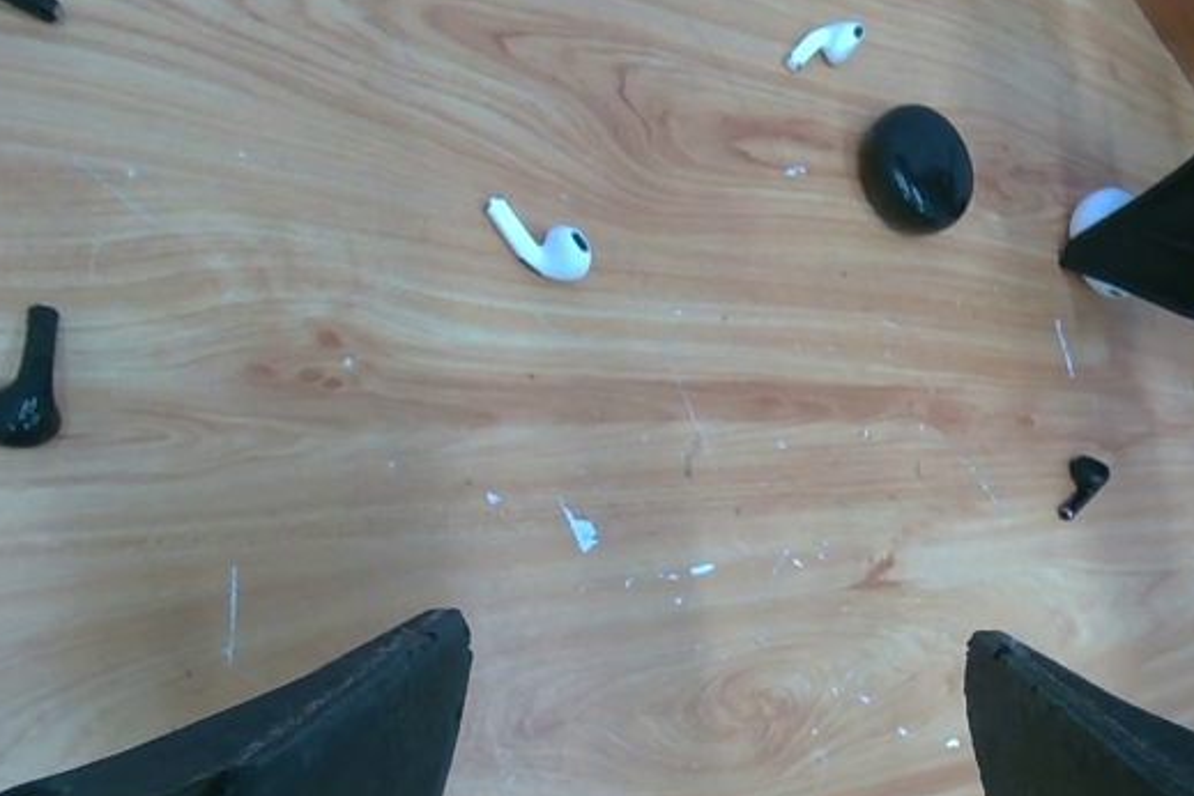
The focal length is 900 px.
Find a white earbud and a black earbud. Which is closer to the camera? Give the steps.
White earbud: pixel (564, 258), depth: about 25.8 cm
Black earbud: pixel (17, 417), depth: about 18.4 cm
Compare the depths: 18.4 < 25.8
Answer: black earbud
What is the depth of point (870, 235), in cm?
34.3
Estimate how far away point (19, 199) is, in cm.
19.7
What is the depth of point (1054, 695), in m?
0.109
